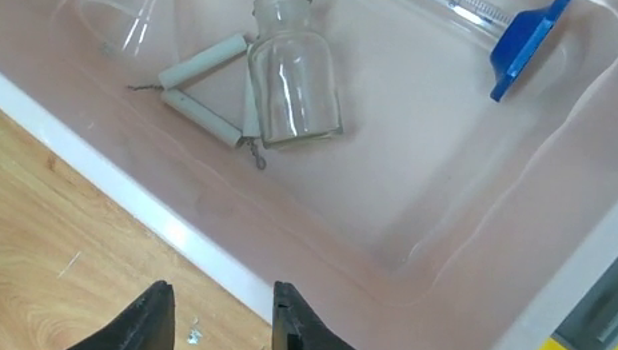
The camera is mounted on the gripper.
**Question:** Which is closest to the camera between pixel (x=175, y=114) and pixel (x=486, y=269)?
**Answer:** pixel (x=486, y=269)

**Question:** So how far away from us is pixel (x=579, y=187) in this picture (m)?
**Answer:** 0.227

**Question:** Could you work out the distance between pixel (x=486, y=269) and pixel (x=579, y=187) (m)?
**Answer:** 0.049

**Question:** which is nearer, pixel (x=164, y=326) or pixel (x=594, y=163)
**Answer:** pixel (x=164, y=326)

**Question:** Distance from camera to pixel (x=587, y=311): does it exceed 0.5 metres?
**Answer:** No

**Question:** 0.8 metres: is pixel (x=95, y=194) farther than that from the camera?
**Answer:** No

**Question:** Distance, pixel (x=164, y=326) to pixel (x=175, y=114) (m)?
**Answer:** 0.246

